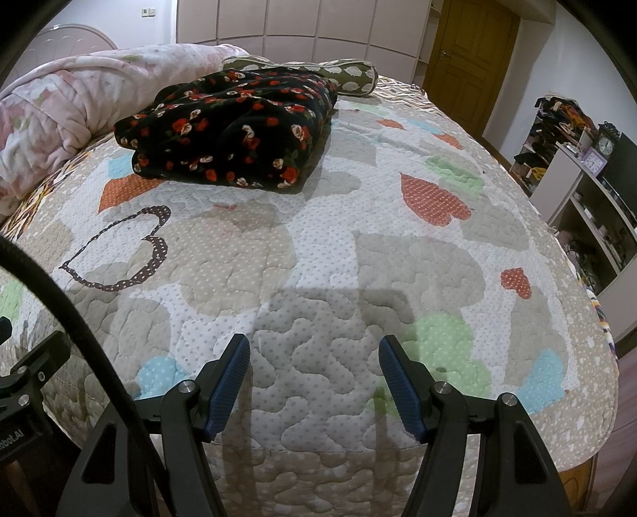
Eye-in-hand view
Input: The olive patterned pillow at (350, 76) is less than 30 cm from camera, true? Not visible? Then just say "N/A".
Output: no
